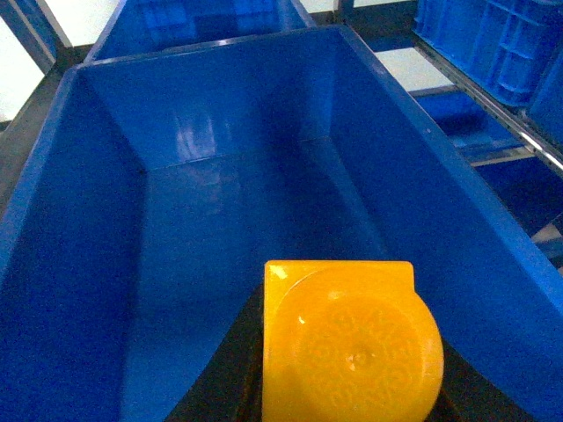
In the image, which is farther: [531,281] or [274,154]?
[274,154]

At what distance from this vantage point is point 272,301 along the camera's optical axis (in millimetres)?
70

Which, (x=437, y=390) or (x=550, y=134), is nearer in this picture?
(x=437, y=390)

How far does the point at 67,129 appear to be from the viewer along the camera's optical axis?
0.367 meters

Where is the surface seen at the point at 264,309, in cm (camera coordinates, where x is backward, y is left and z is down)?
(-7.3, 0.5, 1.8)

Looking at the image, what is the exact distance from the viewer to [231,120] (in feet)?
1.713

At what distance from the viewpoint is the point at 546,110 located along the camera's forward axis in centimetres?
55.6

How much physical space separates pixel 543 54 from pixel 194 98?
20.94 inches

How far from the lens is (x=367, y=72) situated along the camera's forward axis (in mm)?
387

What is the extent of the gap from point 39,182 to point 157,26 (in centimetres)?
66.4

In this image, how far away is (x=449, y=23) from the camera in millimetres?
744

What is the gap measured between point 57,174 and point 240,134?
270mm

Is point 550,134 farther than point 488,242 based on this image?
Yes

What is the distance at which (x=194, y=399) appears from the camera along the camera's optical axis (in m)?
0.061

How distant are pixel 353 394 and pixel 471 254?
23.4 centimetres

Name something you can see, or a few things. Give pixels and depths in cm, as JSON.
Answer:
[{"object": "round stud", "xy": [352, 347], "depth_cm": 6.4}]

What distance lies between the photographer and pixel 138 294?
41.3 centimetres

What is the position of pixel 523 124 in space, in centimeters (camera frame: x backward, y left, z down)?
(-61.7, -41.2, -16.7)
